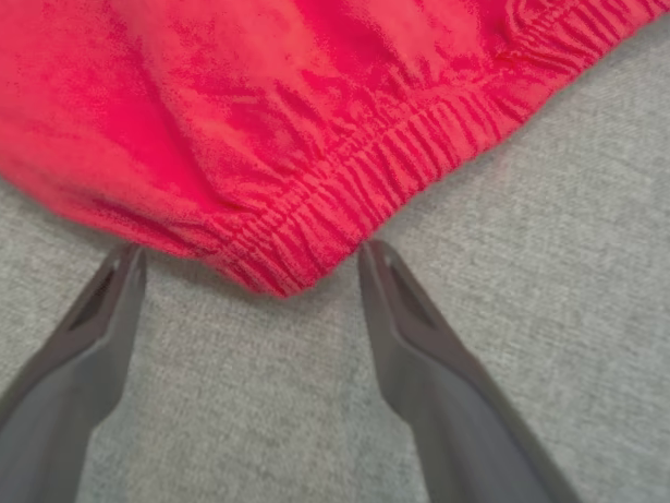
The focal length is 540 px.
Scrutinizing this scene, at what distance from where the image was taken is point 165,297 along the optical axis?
115mm

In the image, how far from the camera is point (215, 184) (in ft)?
0.368

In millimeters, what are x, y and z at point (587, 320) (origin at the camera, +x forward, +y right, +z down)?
(128, 54, 15)

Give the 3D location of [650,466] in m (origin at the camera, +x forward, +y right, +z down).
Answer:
(0.122, 0.063, 0.043)

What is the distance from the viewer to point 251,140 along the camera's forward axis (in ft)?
0.386

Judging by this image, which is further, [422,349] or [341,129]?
[341,129]

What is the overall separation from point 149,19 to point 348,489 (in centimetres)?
11.2

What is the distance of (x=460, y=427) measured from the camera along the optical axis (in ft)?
0.251

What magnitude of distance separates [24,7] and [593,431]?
0.165m

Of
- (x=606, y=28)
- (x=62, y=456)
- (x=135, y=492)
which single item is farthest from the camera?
(x=606, y=28)

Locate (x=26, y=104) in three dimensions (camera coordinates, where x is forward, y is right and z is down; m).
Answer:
(0.117, -0.074, -0.036)

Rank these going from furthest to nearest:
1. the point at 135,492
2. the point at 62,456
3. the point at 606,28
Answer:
the point at 606,28
the point at 135,492
the point at 62,456

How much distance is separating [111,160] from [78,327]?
0.159 feet

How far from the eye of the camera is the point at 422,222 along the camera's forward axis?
12.8cm

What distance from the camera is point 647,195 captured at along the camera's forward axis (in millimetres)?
140

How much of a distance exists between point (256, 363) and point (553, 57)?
4.04 inches

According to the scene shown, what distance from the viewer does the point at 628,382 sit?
12.6 centimetres

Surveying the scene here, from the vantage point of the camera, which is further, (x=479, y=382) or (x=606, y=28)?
(x=606, y=28)

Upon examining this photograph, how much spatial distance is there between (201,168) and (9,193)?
0.158ft

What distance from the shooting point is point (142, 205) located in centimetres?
11.0

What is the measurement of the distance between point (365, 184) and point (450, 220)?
0.077ft

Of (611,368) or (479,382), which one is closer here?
(479,382)

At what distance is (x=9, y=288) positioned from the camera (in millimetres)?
111
